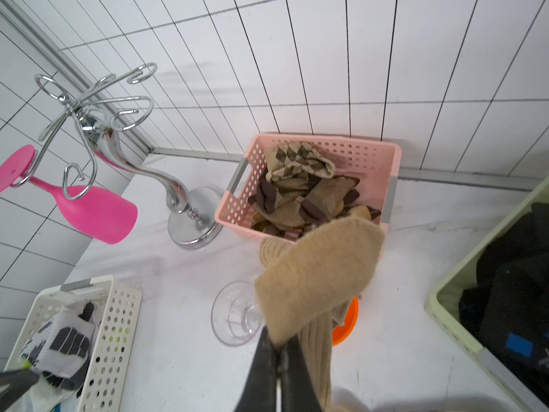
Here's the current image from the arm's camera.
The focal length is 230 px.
Question: Let me know the depth of the point at <193, 143>. (Unit: cm)
Answer: 69.0 centimeters

Question: Let me know the depth of the point at <358, 128>. (Unit: cm)
Answer: 43.4 centimeters

Question: Let me know the depth of the point at <542, 129>. (Unit: cm)
Answer: 31.9 centimeters

Question: Let me know the depth of the point at <423, 387>. (Unit: cm)
Answer: 30.3 centimeters

Question: Let me know the depth of the point at <465, 115>. (Unit: cm)
Answer: 34.3 centimeters

